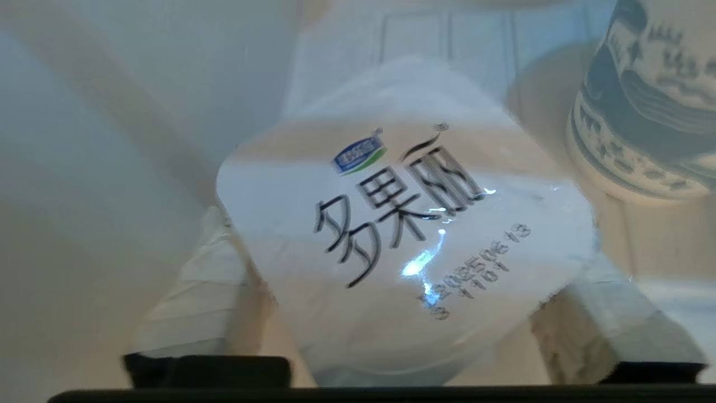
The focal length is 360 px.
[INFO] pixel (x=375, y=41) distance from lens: 18.0 cm
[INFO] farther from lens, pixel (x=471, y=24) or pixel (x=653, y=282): pixel (x=471, y=24)
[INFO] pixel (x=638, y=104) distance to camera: 9.8 cm
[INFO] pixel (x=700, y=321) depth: 11.6 cm
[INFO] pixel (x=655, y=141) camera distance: 10.4 cm
